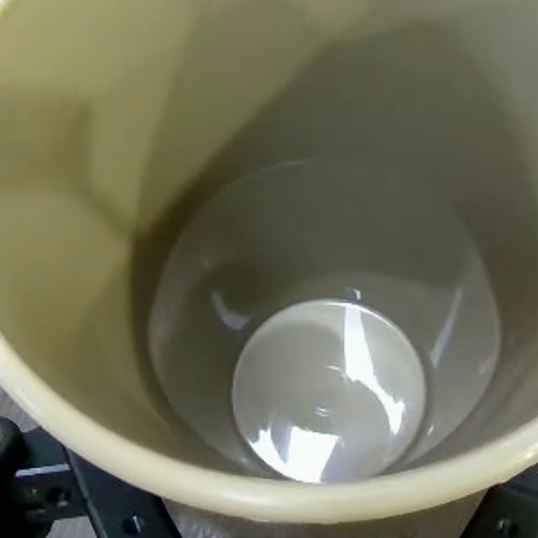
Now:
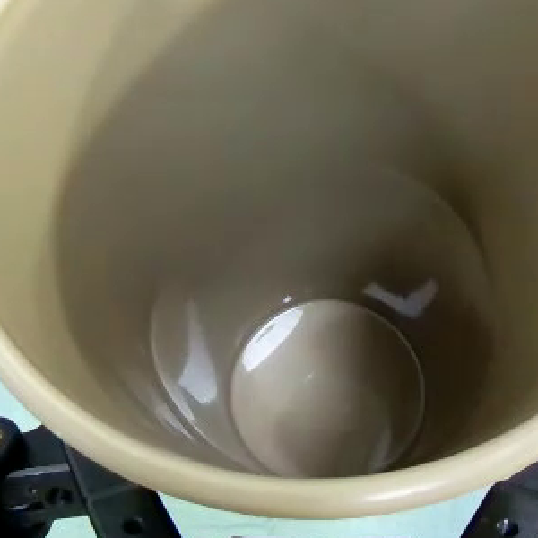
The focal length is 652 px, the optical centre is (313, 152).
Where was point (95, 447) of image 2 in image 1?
on the gripper
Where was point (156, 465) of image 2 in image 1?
on the gripper
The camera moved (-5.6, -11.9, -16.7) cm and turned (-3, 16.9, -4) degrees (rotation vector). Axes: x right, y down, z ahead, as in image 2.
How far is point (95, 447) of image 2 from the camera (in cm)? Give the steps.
Match in image 1: it moves with the camera, so can't triangulate
Depth by eye ≈ 5.5 cm
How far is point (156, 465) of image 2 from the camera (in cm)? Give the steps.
Match in image 1: it moves with the camera, so can't triangulate
Depth by eye ≈ 5.3 cm
